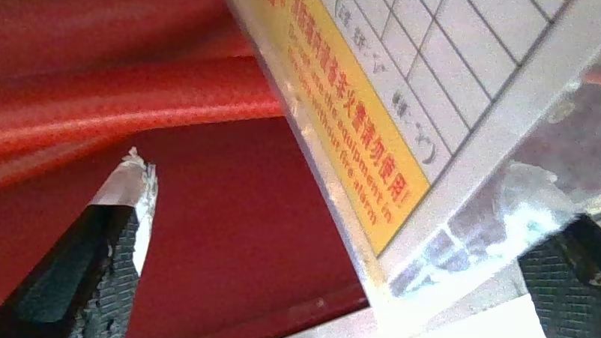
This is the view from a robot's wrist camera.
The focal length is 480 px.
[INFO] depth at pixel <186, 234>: 0.24 m
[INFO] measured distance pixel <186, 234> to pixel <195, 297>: 0.03 m
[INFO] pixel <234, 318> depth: 0.23 m
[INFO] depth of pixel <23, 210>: 0.23 m
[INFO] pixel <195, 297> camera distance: 0.23 m
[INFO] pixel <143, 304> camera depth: 0.22 m
